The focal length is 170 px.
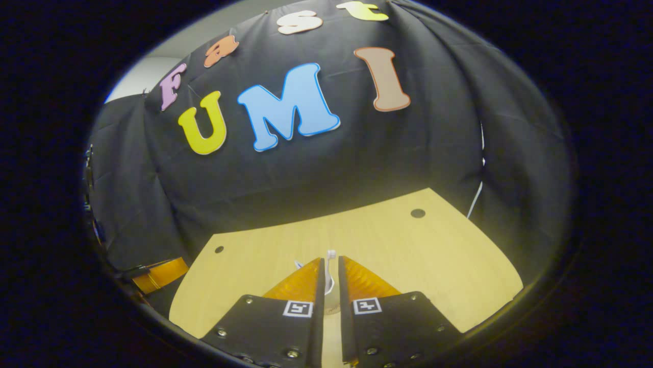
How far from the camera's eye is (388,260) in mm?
393

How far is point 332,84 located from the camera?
416 mm

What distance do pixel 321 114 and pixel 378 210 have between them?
0.44 metres

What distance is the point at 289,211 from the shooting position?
707 mm

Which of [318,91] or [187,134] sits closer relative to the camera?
[318,91]

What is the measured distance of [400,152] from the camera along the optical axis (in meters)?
0.54

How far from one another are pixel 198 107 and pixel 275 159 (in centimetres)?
46.8

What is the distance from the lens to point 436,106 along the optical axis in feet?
1.36

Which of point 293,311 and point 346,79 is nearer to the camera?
point 293,311

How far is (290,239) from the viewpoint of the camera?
0.61 meters

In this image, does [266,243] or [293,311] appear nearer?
[293,311]

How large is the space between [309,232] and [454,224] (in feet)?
1.69

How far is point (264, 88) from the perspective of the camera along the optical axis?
0.43 meters

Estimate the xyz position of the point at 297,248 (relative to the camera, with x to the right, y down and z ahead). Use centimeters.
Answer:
(-8.3, 19.0, 56.2)

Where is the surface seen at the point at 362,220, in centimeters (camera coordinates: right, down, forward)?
(15.3, 8.2, 59.6)

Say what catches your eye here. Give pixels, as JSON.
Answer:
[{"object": "toothbrush", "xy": [331, 253]}]

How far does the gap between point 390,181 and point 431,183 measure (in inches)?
7.86

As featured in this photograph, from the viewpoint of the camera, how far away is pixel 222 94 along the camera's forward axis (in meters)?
0.44
